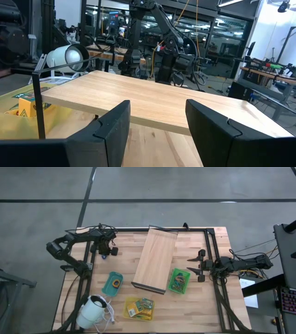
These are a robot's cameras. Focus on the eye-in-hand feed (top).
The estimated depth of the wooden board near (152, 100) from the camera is 28.6 cm.
